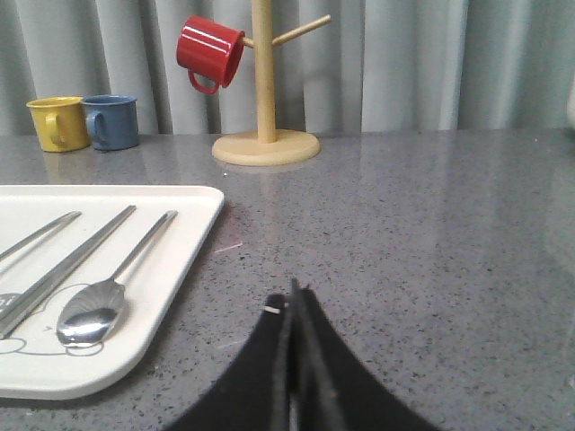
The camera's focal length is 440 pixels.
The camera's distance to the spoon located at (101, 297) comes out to 0.28 meters.
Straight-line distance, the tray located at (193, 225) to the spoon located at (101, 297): 0.13 meters.
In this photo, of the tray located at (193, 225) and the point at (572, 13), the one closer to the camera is the tray located at (193, 225).
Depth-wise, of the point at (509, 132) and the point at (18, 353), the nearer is the point at (18, 353).
